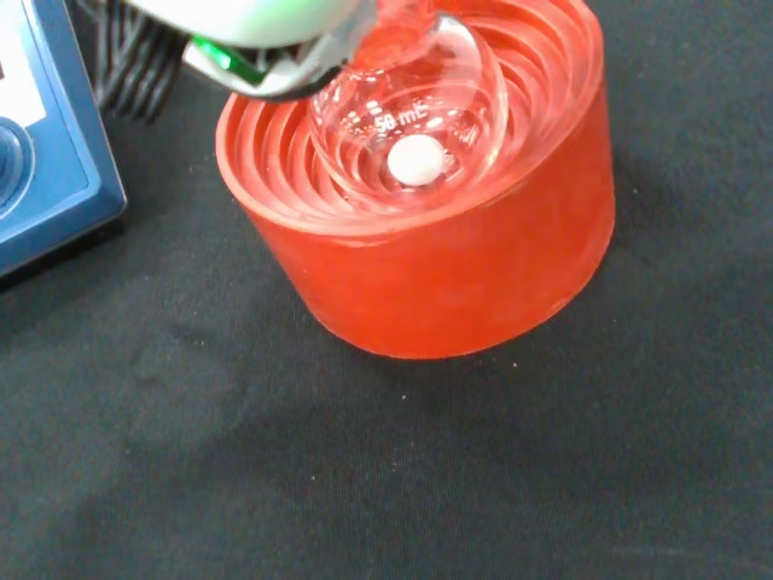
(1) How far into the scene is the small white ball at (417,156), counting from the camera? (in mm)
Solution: 164mm
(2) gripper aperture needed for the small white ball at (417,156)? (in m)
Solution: 0.013m
